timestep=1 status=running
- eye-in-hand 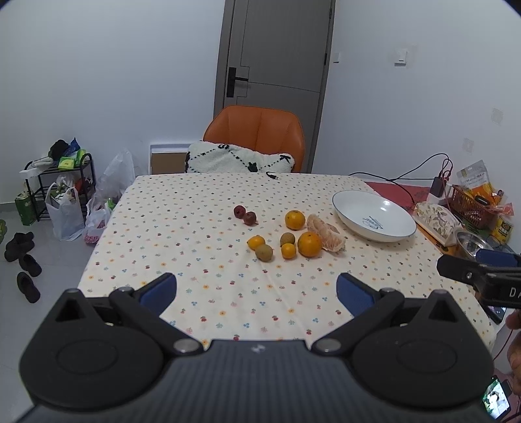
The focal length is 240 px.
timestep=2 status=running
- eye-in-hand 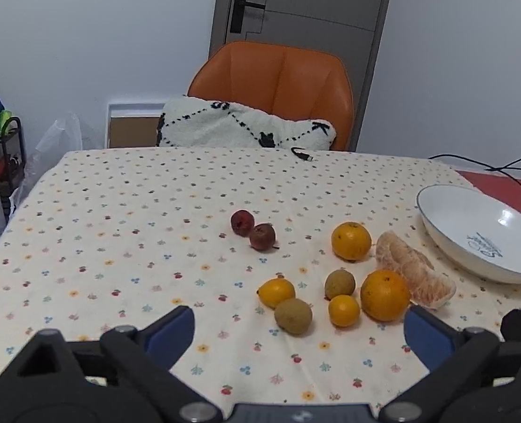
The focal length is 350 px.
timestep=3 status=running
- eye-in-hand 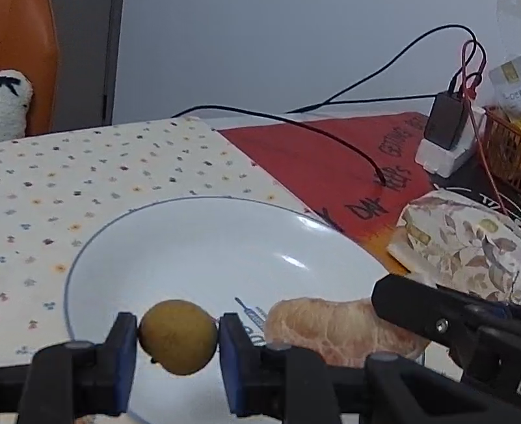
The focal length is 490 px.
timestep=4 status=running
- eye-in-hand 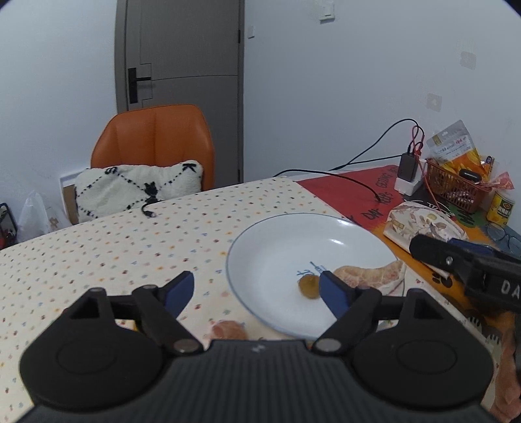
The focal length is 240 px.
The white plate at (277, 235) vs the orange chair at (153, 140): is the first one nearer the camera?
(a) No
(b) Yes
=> (b)
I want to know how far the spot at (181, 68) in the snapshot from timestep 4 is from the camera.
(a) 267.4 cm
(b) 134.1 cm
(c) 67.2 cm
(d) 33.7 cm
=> (b)
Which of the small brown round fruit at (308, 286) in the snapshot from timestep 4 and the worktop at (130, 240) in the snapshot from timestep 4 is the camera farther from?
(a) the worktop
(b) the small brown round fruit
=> (a)
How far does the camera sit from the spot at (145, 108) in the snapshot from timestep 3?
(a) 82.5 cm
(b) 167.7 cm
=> (b)
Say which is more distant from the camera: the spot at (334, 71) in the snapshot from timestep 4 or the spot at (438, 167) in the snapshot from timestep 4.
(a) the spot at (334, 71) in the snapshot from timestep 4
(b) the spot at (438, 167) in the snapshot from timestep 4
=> (a)
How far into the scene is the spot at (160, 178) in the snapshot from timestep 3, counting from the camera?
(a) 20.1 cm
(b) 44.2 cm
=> (b)
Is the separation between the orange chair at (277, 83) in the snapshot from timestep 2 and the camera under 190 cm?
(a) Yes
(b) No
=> (a)
